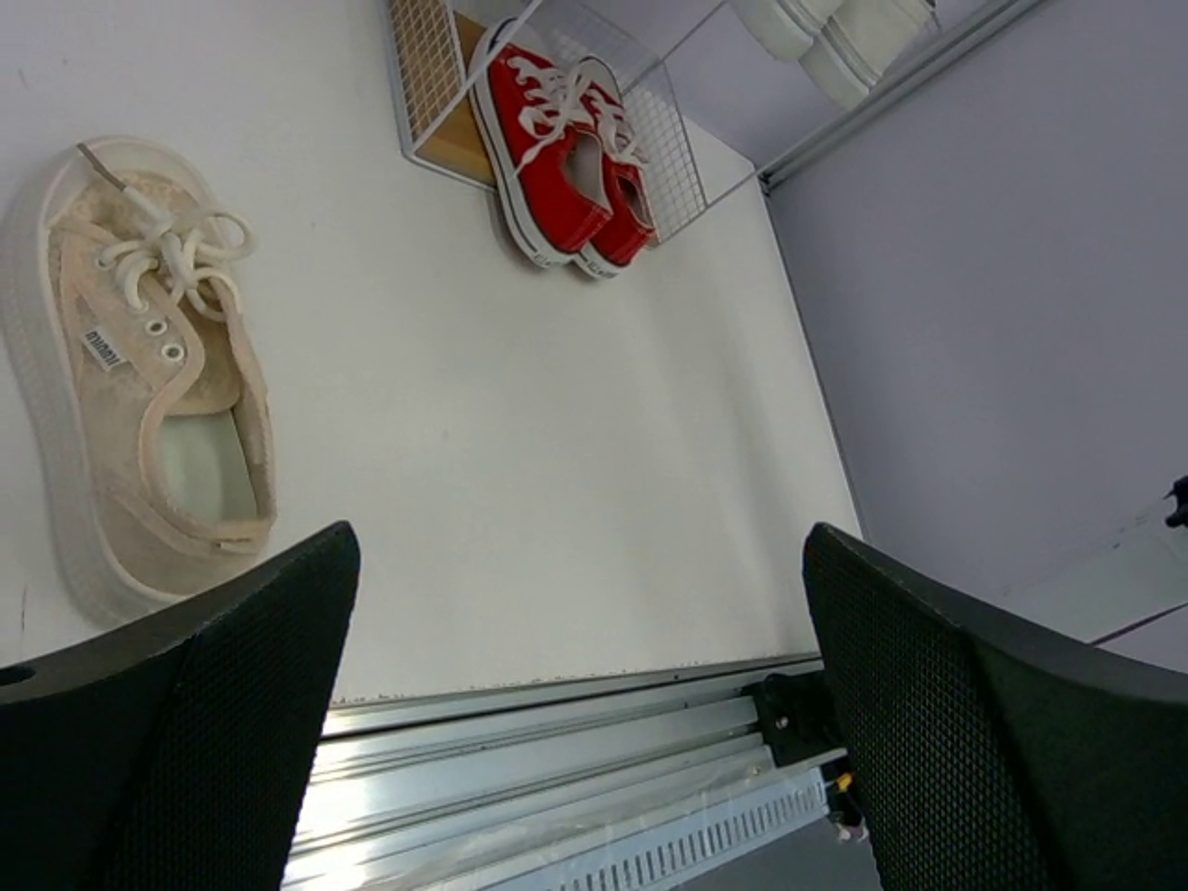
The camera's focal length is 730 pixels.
Operator: Find the distance between the red shoe seen at (542, 143) and the camera. Measure in inches. Round it.
Robot: 23 in.
Operator: How wide does the hand have to open to take the red shoe seen at (542, 143) in inches? Round it.
Robot: 4 in.
